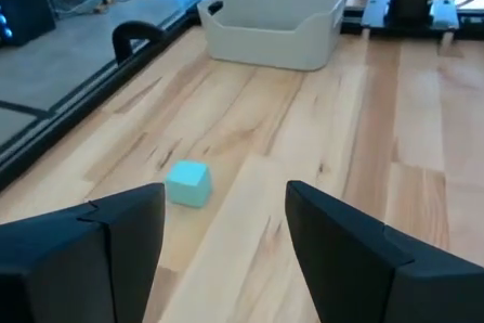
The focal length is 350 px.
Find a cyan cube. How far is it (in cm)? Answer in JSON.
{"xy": [188, 182], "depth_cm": 30.6}
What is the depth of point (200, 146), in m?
0.389
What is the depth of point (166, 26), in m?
0.639
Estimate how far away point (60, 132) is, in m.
0.435
